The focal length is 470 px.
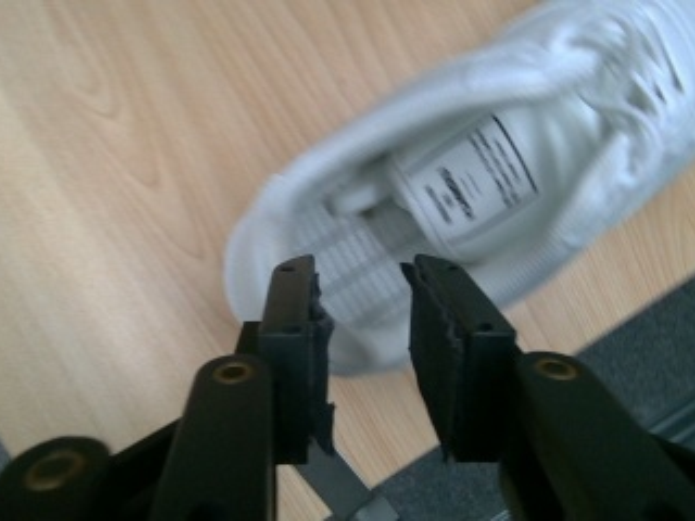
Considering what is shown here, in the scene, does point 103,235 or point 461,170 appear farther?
point 103,235

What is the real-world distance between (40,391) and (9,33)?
163 millimetres

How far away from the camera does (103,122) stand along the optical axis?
210 millimetres

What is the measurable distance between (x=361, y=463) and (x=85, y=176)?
189 mm

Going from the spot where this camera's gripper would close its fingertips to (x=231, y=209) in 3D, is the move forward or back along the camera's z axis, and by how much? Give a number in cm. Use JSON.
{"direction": "forward", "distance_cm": 10.7}

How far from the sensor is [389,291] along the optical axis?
0.227 meters

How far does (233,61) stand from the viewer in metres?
0.219

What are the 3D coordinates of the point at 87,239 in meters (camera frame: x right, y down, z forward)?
(-0.119, -0.009, 0.210)

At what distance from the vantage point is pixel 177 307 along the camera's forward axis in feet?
0.710

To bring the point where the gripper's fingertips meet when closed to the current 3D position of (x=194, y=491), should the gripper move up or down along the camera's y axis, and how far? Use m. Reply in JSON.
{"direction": "down", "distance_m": 0.018}

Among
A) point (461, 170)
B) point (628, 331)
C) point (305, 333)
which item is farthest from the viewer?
point (628, 331)

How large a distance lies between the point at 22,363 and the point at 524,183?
0.230 metres

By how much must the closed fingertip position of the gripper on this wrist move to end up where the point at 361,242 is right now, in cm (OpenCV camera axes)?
(0.3, -1.5, 11.2)

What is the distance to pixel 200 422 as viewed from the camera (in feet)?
0.192

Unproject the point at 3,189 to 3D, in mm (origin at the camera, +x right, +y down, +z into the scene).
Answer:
(-155, -32, 203)

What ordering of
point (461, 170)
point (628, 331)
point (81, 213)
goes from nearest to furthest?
point (461, 170) → point (81, 213) → point (628, 331)

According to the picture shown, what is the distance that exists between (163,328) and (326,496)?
114 millimetres

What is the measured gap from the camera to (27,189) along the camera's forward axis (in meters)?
0.205

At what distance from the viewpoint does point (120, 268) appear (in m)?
0.212

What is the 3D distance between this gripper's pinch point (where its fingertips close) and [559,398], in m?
0.055

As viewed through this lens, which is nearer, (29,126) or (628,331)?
(29,126)

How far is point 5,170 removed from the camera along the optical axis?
0.667 ft

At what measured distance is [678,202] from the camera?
10.36 inches

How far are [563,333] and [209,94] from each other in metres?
0.217

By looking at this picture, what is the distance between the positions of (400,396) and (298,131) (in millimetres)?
138

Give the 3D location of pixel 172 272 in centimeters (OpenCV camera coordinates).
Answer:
(-8.1, 0.6, 21.6)
